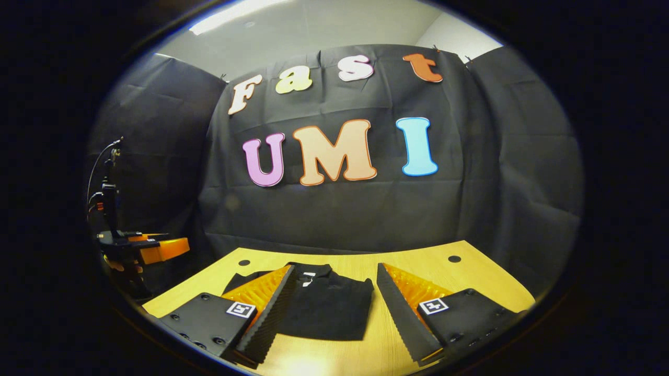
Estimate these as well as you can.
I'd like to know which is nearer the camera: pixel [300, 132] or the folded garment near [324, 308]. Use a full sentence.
In the depth comparison of pixel [300, 132] and the folded garment near [324, 308], the closer one is the folded garment near [324, 308].
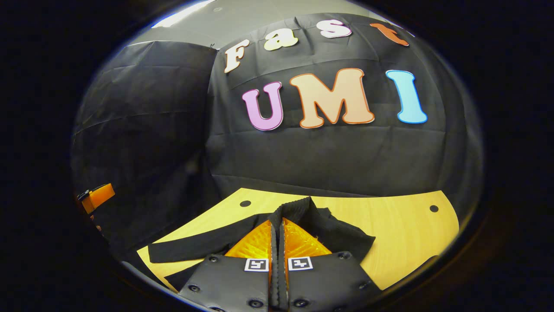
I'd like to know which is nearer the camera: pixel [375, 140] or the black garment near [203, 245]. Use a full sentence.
In the depth comparison of pixel [375, 140] and the black garment near [203, 245], the closer one is the black garment near [203, 245].
